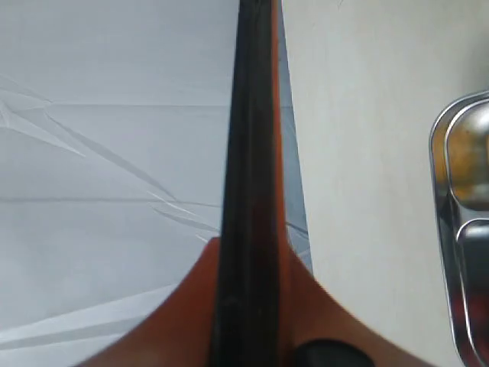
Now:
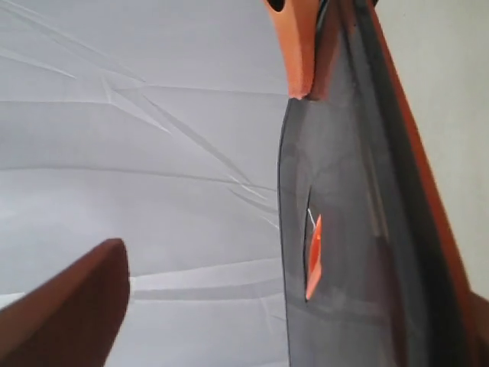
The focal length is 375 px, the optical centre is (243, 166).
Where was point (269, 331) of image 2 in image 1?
hidden
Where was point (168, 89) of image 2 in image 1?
[77, 108]
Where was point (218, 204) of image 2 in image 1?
[143, 226]
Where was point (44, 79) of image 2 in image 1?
out of view
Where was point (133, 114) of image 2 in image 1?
[37, 137]
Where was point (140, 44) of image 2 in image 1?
[40, 61]
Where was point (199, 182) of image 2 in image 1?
[120, 204]
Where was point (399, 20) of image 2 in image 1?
[308, 28]
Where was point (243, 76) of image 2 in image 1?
[159, 89]
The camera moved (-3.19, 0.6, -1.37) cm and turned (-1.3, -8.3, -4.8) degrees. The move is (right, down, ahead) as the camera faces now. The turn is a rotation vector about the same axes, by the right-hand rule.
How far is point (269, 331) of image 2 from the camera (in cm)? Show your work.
Match in image 1: hidden, so can't triangulate
Depth ≈ 57.9 cm
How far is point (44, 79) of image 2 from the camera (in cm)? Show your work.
Match in image 1: out of view, so can't triangulate
Depth ≈ 52.6 cm
